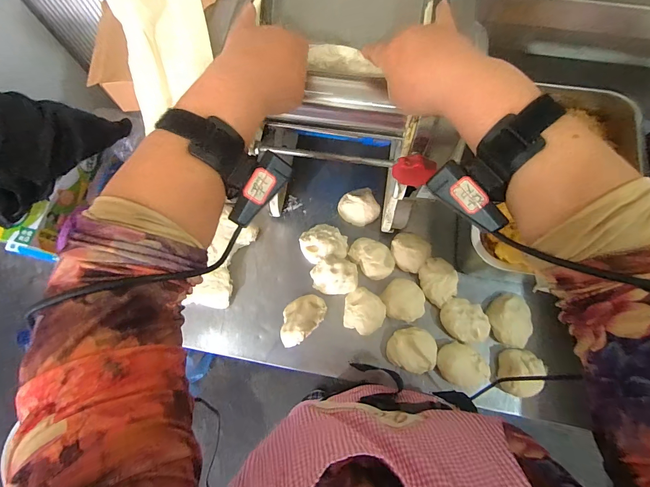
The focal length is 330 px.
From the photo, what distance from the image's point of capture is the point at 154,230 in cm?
22.7

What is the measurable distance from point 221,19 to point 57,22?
3.267ft

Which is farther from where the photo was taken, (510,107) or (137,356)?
(510,107)

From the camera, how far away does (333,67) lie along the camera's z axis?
14.76 inches

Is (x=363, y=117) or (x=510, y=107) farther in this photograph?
(x=363, y=117)

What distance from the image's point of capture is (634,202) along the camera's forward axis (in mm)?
204

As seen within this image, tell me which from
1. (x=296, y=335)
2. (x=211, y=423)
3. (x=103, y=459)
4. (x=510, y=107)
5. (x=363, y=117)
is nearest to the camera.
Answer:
(x=103, y=459)

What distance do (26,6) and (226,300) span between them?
42.31 inches

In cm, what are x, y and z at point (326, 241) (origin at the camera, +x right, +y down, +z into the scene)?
(0.2, -0.4, 61.8)

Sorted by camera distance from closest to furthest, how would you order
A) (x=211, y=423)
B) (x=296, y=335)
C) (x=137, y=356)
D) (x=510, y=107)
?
(x=137, y=356) < (x=510, y=107) < (x=296, y=335) < (x=211, y=423)

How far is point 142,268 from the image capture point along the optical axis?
224 millimetres

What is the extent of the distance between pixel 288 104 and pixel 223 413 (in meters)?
1.282

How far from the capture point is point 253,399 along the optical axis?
1325 millimetres

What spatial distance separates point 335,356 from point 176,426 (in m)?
0.414

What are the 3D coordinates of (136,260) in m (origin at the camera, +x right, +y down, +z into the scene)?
(-0.126, 0.012, 0.222)

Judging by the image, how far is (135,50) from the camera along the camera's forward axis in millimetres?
371

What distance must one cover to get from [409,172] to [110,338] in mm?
290

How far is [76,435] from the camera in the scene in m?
0.179

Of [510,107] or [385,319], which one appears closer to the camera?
[510,107]

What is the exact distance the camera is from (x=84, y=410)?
185 millimetres

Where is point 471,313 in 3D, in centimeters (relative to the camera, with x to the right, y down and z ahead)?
(25.3, 12.2, 57.3)

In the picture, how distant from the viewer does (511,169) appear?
24.5cm

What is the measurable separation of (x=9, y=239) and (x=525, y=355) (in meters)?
1.168
